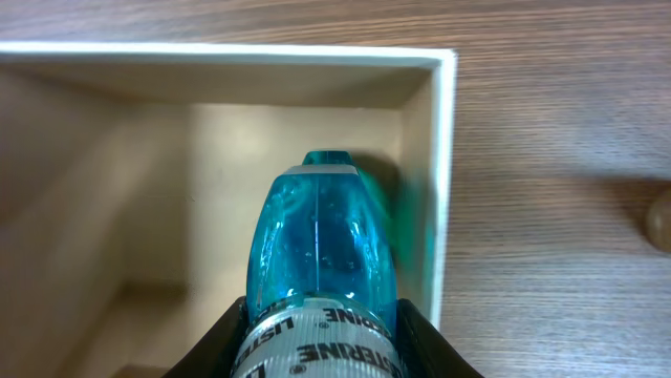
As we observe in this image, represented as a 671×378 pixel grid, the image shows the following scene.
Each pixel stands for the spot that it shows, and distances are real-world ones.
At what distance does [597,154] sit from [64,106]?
0.990 ft

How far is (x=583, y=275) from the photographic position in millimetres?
210

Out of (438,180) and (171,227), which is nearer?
(438,180)

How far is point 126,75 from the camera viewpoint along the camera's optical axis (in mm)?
147

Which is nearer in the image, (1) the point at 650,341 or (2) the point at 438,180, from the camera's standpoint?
(2) the point at 438,180

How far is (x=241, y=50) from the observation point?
4.45 inches

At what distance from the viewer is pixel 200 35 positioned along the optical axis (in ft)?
0.712

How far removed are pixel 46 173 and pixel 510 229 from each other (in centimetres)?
25.9

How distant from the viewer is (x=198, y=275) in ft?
0.746

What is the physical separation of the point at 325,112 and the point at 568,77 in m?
0.149

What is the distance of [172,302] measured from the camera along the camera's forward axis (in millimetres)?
230

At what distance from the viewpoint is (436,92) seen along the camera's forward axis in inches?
4.41

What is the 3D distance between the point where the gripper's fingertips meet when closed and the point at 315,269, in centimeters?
2.2

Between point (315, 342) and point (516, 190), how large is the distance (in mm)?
189

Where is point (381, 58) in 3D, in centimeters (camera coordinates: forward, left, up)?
(11.2, -1.6, 4.3)

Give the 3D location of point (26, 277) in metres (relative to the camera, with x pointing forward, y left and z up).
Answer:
(0.161, 0.146, -0.043)

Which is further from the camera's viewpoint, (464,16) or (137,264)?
(137,264)

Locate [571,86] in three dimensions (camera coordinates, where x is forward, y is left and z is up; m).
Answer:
(0.203, -0.145, 0.061)

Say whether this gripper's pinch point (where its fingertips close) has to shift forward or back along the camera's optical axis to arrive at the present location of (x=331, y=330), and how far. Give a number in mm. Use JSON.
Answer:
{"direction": "back", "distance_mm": 27}

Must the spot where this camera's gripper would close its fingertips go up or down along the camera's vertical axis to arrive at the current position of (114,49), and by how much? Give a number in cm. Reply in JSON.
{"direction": "up", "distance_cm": 8.3}

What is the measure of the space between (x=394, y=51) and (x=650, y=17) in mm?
196

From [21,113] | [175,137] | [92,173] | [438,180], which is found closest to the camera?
[438,180]

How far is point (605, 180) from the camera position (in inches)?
8.09

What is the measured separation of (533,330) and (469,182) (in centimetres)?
10.3

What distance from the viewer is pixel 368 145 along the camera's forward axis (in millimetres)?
214

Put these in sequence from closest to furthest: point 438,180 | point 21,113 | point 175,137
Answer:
point 438,180
point 21,113
point 175,137

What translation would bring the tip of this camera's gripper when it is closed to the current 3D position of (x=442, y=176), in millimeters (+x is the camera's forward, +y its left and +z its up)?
(17, -37, 38)
